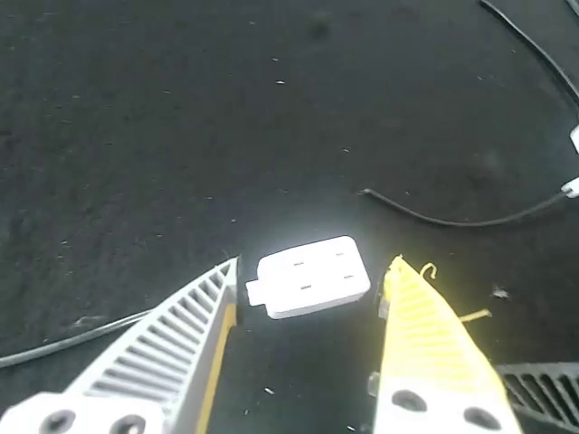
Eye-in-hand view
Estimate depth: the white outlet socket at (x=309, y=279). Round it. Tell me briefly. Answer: The distance from the camera to the white outlet socket at (x=309, y=279) is 20 cm.
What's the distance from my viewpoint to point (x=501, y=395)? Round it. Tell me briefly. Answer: From the viewpoint of this photo, point (x=501, y=395) is 8 cm away.
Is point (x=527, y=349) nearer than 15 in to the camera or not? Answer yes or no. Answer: Yes.
